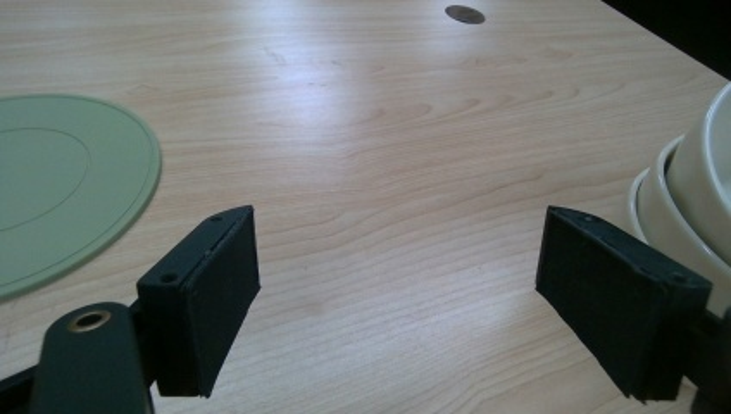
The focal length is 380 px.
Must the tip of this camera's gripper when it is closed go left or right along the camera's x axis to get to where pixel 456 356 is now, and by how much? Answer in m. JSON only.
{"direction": "right", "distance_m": 0.035}

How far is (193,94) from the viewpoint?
0.934ft

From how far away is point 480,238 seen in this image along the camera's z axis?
0.232 m

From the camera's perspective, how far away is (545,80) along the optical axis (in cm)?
37.1

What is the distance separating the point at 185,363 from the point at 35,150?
23.9cm

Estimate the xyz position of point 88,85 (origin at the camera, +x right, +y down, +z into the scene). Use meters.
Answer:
(-0.205, -0.091, 0.275)

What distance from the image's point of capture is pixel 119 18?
340 mm

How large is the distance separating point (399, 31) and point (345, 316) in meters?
0.320

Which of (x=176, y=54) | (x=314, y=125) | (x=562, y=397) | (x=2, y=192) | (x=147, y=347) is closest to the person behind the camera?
(x=147, y=347)

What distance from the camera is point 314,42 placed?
358 mm

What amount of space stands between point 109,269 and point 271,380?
0.101 meters

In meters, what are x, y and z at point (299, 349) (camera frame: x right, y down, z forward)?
(-0.031, 0.067, 0.176)

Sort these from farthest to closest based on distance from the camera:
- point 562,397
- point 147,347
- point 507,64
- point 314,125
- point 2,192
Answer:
point 507,64 → point 314,125 → point 2,192 → point 562,397 → point 147,347

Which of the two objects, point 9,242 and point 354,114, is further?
point 354,114

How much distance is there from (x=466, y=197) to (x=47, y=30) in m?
0.370

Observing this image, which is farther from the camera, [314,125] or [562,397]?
[314,125]

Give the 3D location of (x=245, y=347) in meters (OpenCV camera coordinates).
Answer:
(-0.056, 0.065, 0.174)

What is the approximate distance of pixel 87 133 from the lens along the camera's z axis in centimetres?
23.9

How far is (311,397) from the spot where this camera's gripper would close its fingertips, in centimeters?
9.7

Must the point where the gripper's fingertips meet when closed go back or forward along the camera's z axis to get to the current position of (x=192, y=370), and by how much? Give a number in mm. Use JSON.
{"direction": "back", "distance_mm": 47}

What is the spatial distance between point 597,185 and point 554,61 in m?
0.187

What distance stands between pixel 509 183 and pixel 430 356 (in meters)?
0.144

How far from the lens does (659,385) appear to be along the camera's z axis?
65mm

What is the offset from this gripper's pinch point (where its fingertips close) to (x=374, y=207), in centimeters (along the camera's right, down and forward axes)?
(-0.4, -0.7, 12.4)

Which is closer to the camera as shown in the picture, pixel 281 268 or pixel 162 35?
pixel 281 268

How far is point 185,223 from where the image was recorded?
211 mm

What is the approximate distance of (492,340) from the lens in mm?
191
